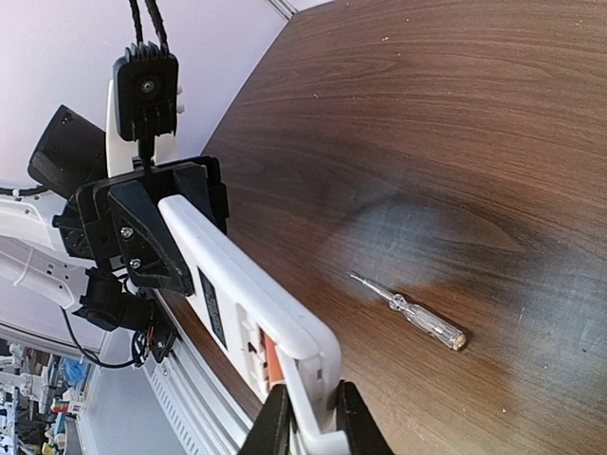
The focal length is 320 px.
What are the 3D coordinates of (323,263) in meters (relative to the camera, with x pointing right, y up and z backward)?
(0.016, -0.040, -0.331)

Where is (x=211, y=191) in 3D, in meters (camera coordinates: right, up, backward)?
(-0.065, 0.023, -0.210)

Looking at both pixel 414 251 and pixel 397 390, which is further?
pixel 414 251

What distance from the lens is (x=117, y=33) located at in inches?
19.79

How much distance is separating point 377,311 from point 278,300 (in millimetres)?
201

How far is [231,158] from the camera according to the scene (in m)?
0.55

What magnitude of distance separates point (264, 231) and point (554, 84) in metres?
0.38

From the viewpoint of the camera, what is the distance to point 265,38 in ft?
2.38

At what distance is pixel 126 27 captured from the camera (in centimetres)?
51.0

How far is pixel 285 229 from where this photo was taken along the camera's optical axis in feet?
1.27

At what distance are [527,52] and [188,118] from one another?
65.4 cm

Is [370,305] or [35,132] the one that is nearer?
[370,305]

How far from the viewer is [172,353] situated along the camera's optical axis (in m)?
0.44

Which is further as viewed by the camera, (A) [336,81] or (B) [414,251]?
(A) [336,81]

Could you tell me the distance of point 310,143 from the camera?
0.42 meters

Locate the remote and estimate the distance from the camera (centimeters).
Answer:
[228, 270], 10.5 centimeters

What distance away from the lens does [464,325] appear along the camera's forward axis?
0.22m

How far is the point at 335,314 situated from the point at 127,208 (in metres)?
0.21
